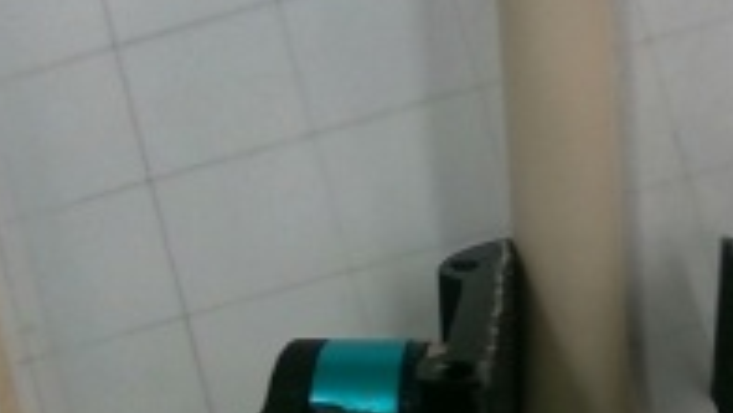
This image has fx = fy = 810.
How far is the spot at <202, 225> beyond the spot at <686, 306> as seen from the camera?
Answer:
1.0in
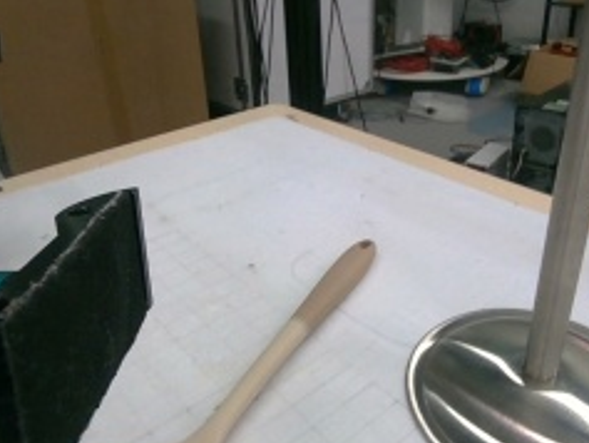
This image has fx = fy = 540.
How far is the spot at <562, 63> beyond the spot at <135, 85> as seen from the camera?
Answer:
16.1in
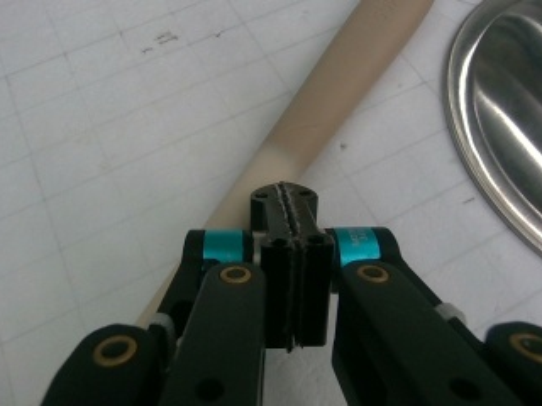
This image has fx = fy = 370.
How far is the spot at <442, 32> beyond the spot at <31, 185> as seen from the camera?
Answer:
1.2in
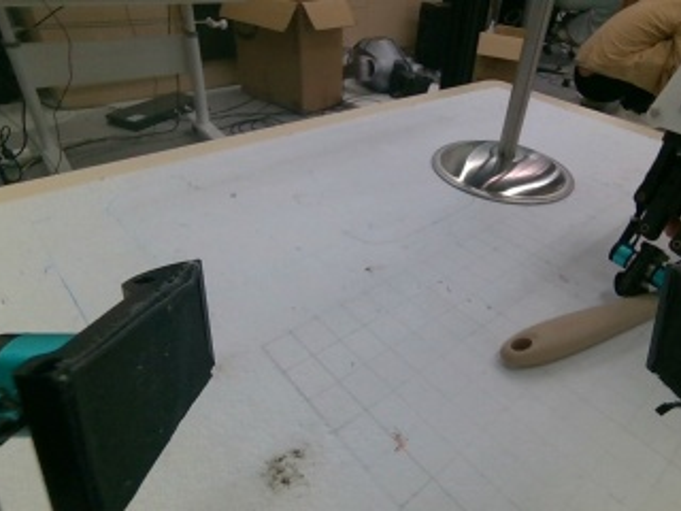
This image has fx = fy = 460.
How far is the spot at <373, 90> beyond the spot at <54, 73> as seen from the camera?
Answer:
39.2in
